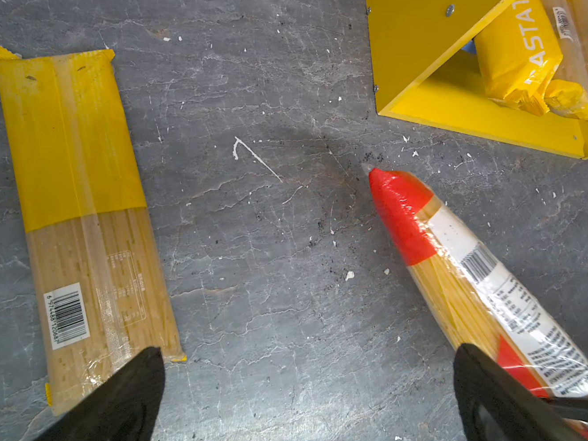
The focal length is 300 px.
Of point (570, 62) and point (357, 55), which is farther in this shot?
point (357, 55)

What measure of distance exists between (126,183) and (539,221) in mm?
603

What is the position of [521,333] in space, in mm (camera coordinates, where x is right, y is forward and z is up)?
(171, 220, -78)

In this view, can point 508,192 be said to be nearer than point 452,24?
No

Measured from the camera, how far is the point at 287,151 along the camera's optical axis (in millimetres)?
347

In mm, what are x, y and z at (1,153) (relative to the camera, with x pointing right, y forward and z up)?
(-243, 260, 54)

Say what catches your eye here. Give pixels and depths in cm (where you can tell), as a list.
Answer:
- red-ended clear spaghetti bag (478, 276)
- yellow bag (84, 201): 24.7 cm

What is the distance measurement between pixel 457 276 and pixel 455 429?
233 mm

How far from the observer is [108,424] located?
0.256 ft

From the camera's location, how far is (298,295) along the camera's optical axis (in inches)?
12.63

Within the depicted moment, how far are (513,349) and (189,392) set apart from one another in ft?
0.87

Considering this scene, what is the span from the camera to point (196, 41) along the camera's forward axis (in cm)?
33.4

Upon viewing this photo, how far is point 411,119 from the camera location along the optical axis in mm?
415

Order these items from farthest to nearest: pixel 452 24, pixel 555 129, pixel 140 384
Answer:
1. pixel 555 129
2. pixel 452 24
3. pixel 140 384

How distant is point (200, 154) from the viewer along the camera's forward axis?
31.3cm

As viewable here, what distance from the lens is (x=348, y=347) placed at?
1.079 feet

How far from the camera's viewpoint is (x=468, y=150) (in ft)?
1.49

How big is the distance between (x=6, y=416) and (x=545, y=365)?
39.2 cm
